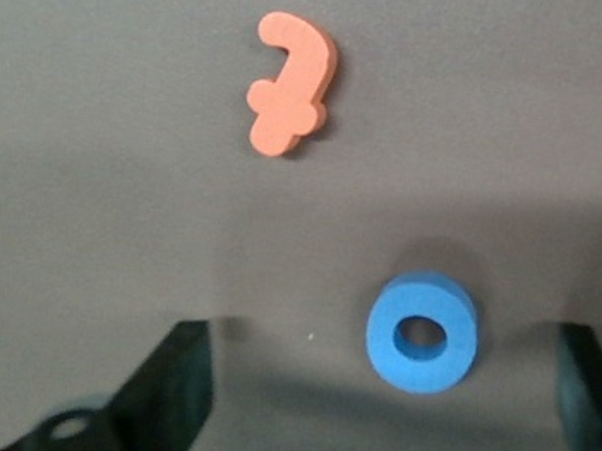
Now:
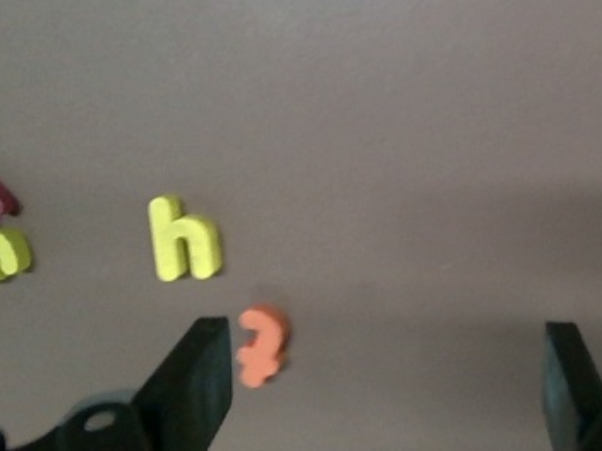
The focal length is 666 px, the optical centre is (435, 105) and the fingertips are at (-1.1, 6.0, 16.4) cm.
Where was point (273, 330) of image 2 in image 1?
[313, 53]
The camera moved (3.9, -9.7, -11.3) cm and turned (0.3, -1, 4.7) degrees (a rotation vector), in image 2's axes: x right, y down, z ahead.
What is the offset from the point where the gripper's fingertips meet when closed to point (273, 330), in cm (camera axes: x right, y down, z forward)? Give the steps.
Match in image 1: (313, 53)
Lens distortion: small
Without the rotation = (313, 53) rotated by (-0.3, 1, -4.7) degrees = (321, 66)
Shift in y = 66 - 330 = -264 px
Pixels from centre = 66 - 105 = -39 px
Depth = (focal length * move down - pixels from centre * move ahead) / shift = (666 * (-9.7) - (-39) * (-11.3)) / (-264) = (-6460.2 - 440.7) / (-264) = -6900.9 / (-264) = 26.1 cm
Right of the camera = (x - centre x) * depth / focal length = (273 - 435) * 26.1 / 666 = -6.3 cm
Down from the camera = (y - centre y) * depth / focal length = (330 - 105) * 26.1 / 666 = 8.8 cm
Offset = (right, down, depth) - fingertips = (-6.3, 8.8, 26.1) - (-1.1, 6.0, 16.4) = (-5.2, 2.8, 9.7) cm
Between the fingers? no
